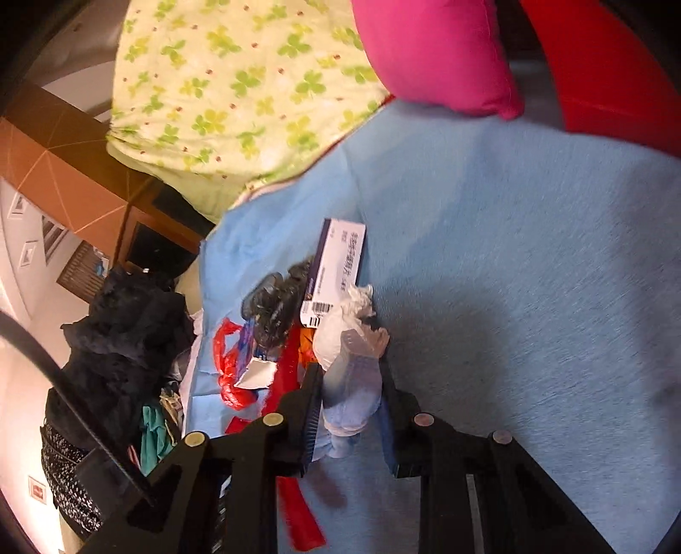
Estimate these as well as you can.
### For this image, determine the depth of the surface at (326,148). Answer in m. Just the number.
0.592

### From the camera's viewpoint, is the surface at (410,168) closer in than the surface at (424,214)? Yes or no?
No.

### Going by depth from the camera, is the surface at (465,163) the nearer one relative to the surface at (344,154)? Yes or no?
Yes.

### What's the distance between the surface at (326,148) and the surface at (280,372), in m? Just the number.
0.592

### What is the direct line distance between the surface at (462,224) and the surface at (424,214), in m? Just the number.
0.043

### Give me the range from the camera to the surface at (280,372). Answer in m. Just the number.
0.208

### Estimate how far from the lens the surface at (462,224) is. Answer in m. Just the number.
0.192

